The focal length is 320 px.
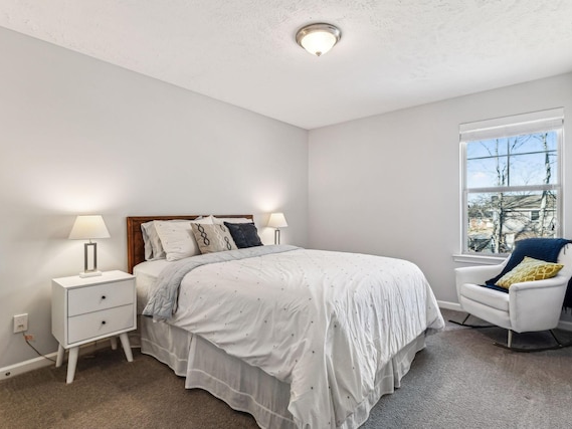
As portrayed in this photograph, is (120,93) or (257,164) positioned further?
(257,164)

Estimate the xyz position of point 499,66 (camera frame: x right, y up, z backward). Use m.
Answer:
(1.96, 1.36, -2.97)

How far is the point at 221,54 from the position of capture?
9.02 feet

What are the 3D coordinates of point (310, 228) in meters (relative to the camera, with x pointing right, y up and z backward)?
(0.38, -0.22, -5.18)

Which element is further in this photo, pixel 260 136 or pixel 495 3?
pixel 260 136

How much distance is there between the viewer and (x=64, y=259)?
262cm

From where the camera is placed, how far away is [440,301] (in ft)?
12.8

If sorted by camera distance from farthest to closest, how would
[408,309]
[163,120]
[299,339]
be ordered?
[163,120]
[408,309]
[299,339]

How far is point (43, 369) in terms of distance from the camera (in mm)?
2448

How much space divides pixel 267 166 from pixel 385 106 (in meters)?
1.70

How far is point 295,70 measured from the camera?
3.06 m

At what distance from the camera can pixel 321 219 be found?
5047 millimetres

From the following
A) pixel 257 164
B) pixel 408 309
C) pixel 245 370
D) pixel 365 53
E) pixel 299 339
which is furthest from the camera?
pixel 257 164

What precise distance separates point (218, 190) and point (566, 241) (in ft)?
11.4

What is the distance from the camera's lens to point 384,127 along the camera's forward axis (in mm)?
4322

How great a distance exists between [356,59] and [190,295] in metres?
2.37

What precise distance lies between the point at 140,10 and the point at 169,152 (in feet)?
4.59

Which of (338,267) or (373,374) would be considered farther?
(338,267)

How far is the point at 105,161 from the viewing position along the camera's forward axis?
2868 mm

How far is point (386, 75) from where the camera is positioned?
10.4 feet

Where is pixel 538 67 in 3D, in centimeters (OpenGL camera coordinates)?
(234, 136, -300)

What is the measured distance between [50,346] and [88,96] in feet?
6.70

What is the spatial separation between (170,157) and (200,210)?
660mm
